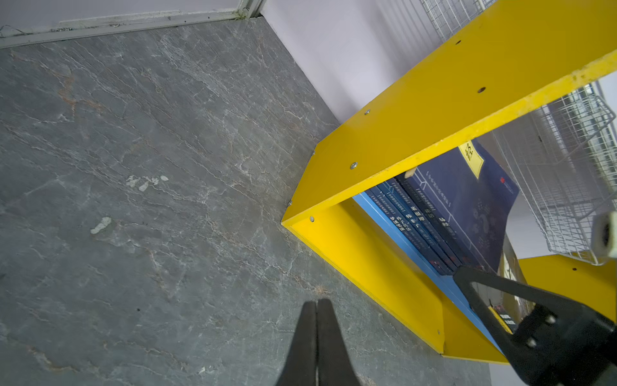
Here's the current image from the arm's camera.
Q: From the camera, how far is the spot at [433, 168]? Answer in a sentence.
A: Along the camera's viewing axis, the spot at [433, 168] is 231mm out.
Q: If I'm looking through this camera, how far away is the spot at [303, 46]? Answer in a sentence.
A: The distance between the lens and the spot at [303, 46] is 526mm.
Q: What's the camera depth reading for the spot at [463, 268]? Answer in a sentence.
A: The spot at [463, 268] is at a depth of 199mm.
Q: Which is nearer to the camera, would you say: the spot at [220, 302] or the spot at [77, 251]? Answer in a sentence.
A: Depth-wise, of the spot at [220, 302] and the spot at [77, 251], the nearer is the spot at [77, 251].
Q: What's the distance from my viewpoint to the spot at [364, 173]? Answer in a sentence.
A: Along the camera's viewing axis, the spot at [364, 173] is 231mm out.
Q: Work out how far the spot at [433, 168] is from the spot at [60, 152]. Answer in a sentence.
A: The distance from the spot at [433, 168] to the spot at [60, 152] is 363mm.
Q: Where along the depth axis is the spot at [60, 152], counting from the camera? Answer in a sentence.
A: From the lens, the spot at [60, 152] is about 199mm away.
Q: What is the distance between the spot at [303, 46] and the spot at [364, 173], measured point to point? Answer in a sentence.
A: Measured point to point, the spot at [303, 46] and the spot at [364, 173] are 434mm apart.
